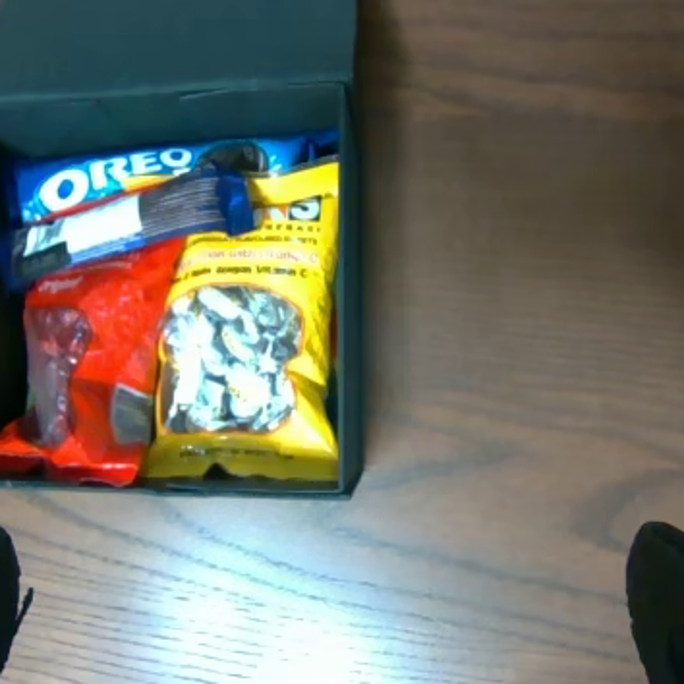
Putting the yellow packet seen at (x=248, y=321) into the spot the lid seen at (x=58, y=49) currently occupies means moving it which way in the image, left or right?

left

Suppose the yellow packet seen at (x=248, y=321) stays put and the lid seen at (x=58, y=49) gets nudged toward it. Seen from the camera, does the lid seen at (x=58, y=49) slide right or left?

right

